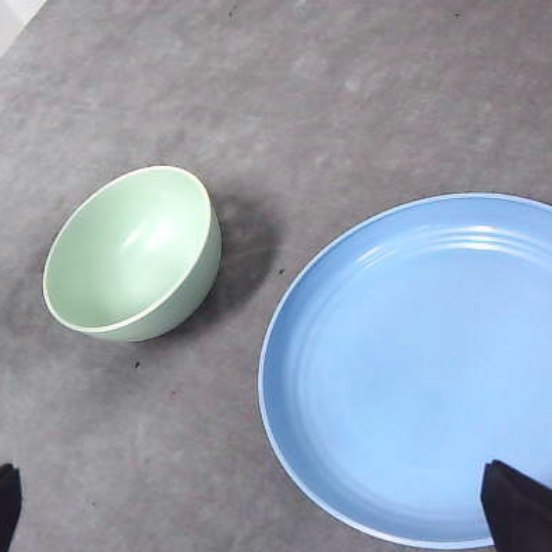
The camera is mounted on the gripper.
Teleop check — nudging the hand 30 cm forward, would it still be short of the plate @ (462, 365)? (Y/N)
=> N
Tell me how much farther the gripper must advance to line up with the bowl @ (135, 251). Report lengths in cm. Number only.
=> 37.7
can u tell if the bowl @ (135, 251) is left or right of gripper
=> left
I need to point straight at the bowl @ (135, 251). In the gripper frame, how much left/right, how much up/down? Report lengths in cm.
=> 9.0 to the left / 4.6 down
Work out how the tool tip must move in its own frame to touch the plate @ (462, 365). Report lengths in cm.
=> 11.3 to the right / 6.8 down / 20.6 forward
